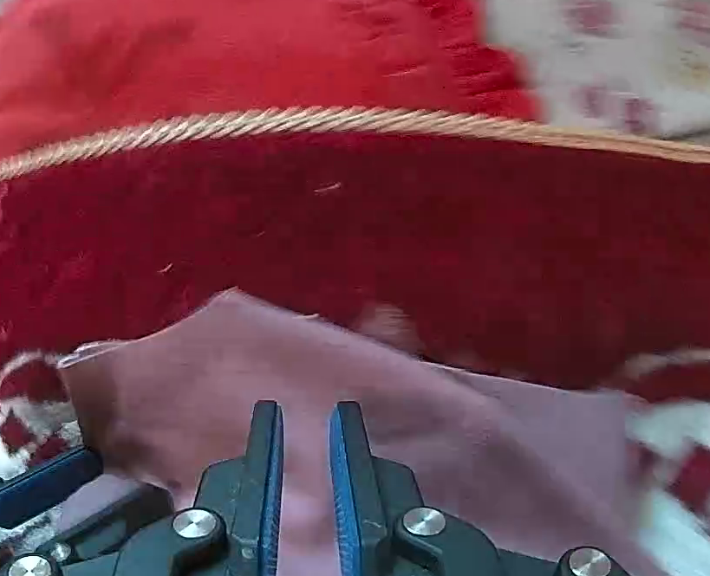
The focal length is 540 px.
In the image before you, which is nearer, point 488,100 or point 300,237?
point 300,237

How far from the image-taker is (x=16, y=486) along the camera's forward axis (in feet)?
0.563

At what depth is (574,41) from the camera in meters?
0.243

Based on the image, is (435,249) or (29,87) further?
(29,87)

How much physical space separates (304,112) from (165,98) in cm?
6.8

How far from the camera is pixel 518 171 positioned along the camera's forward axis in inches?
8.26

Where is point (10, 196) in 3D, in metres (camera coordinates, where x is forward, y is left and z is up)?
(0.221, 0.168, 0.046)

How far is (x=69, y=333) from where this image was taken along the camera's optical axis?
0.205 meters

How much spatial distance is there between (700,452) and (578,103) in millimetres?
177

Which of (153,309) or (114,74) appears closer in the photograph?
(153,309)

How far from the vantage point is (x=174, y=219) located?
20.0 centimetres

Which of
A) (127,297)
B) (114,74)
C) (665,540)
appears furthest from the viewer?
(114,74)

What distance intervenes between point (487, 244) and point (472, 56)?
10.0 centimetres

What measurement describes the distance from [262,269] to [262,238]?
0.038 ft

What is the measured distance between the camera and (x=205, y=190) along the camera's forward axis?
200 mm

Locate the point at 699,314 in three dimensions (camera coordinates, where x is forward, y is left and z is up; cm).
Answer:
(20.6, -15.7, -1.2)

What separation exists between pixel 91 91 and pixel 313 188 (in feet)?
0.438

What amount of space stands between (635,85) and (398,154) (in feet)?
0.477

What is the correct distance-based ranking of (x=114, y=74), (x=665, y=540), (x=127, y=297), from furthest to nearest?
(x=114, y=74)
(x=127, y=297)
(x=665, y=540)

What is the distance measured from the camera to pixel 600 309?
0.210 metres

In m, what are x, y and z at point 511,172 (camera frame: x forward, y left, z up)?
(0.209, -0.064, 0.046)

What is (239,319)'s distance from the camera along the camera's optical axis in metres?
0.165

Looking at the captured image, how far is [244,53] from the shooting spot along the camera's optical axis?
0.689ft
